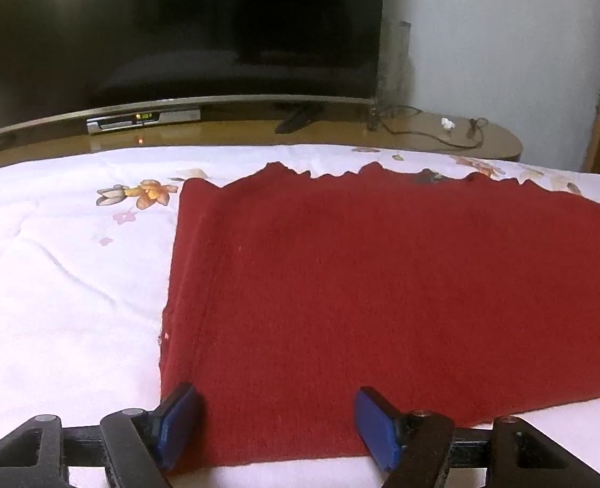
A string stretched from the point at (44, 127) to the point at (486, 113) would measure 51 in.
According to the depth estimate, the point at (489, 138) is 38 in from the camera.
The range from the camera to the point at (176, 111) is 32 in.
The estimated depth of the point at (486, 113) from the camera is 47 in.
